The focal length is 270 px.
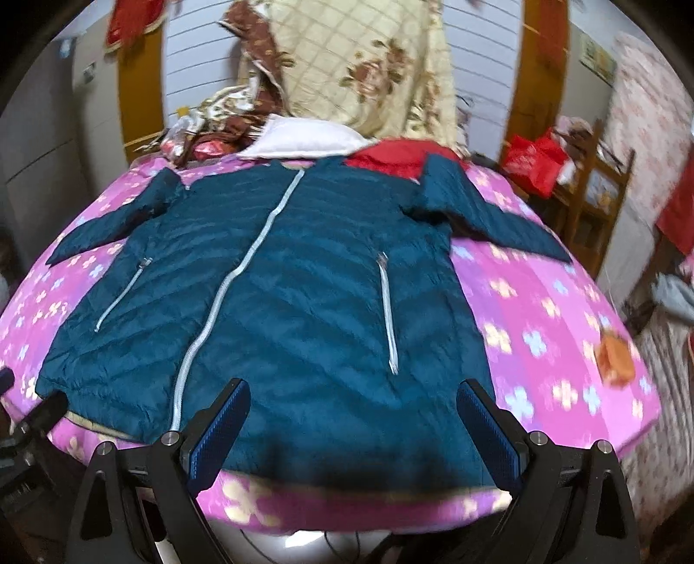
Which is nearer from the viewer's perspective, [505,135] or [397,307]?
[397,307]

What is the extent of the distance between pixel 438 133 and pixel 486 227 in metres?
0.67

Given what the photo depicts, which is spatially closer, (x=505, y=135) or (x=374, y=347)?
(x=374, y=347)

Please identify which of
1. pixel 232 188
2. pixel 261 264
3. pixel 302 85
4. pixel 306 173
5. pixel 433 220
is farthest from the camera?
pixel 302 85

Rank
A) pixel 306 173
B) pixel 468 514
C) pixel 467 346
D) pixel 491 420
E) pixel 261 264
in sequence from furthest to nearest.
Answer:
pixel 306 173 → pixel 261 264 → pixel 467 346 → pixel 468 514 → pixel 491 420

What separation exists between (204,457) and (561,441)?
0.33 metres

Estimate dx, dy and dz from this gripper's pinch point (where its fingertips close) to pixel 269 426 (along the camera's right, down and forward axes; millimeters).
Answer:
(-60, 51, 49)

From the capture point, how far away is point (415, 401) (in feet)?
0.69

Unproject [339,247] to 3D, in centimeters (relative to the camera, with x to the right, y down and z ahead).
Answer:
(-1.2, -8.0, 34.6)

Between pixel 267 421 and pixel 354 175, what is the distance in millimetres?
555

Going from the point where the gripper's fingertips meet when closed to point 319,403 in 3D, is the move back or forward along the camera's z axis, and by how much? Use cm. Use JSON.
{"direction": "forward", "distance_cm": 6.7}

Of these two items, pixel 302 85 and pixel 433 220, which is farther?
pixel 302 85

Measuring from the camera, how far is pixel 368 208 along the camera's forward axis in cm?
46.1

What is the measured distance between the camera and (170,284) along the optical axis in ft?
0.91

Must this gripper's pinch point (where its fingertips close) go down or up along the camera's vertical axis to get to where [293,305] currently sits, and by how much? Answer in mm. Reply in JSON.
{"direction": "up", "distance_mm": 39}

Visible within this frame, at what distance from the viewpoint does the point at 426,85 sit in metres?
0.74

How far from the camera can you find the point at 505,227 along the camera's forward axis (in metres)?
0.47

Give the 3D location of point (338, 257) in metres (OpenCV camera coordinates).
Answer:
(-0.014, -0.063, 0.330)

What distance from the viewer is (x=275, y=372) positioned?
21.0 centimetres

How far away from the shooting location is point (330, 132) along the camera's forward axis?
74.8 cm

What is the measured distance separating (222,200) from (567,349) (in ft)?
2.11

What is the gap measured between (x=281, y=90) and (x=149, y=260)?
2.995ft

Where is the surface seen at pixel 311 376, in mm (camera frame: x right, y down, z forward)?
(-31, 56, 212)

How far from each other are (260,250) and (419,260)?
212mm

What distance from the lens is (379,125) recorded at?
96.5 centimetres

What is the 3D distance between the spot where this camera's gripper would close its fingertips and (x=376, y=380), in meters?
0.10

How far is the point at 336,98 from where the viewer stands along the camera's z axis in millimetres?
865
